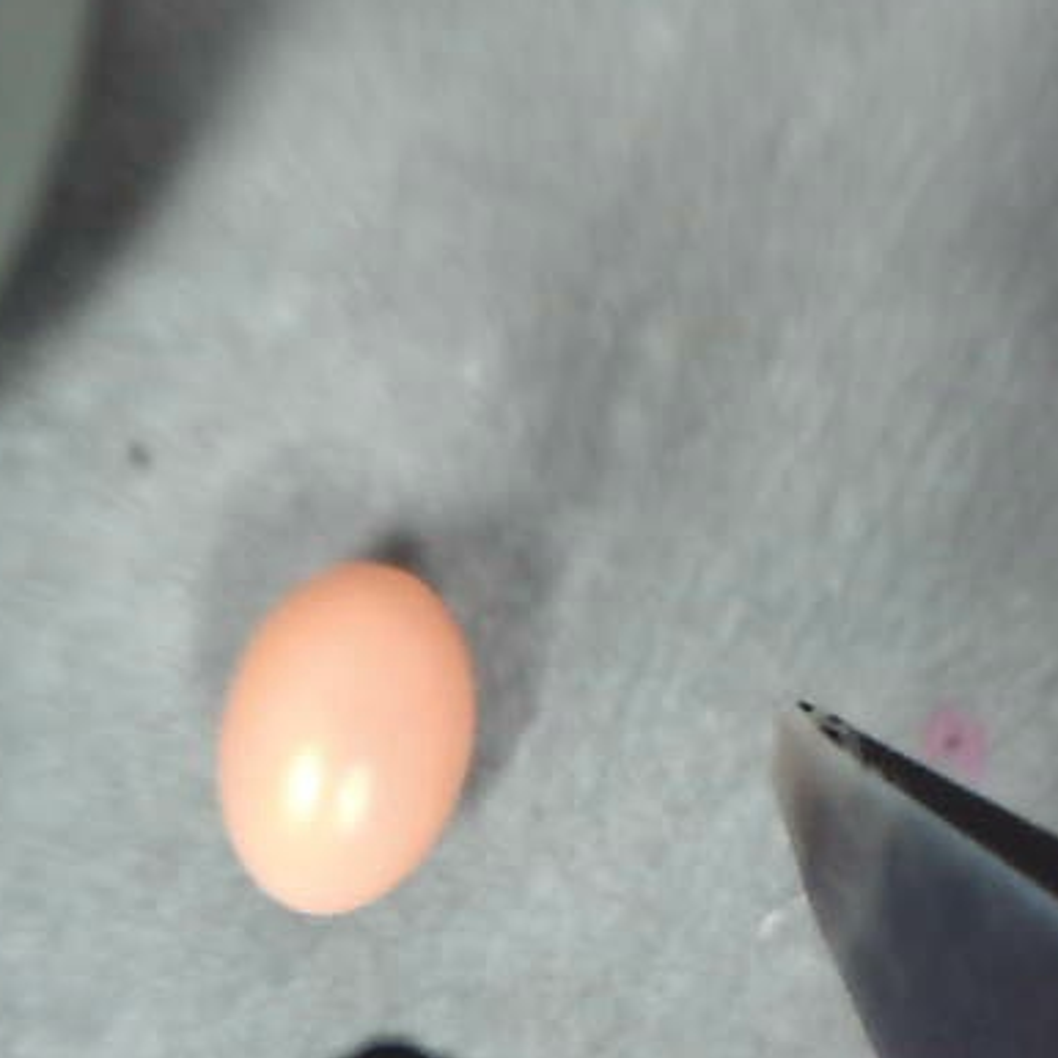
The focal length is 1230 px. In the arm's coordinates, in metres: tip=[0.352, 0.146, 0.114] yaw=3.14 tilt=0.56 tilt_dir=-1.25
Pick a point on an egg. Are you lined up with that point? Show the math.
Egg: pixel (350, 699)
Where the gripper would land: (458, 713)
Gap right in the image ≈ -0.016 m
Gap up in the image ≈ 0.002 m
Image right, in the arm's axes = (cos(yaw), sin(yaw)) = (cos(3.14), sin(3.14)) = (-1.000, 0.002)
Image up, in the arm's axes = (-sin(yaw), cos(yaw)) = (-0.002, -1.000)
Move = gap right * image right + gap up * image up = -0.016 * (-1.000, 0.002) + 0.002 * (-0.002, -1.000) = (0.016, -0.002) m
Target = tip + move = (0.352, 0.146) + (0.016, -0.002) = (0.368, 0.144) m
Length of the move = sqrt(0.016^2 + (-0.002)^2) = 0.016 m
Lined up (within 0.02 m)? 0.016 < 0.02, so yes
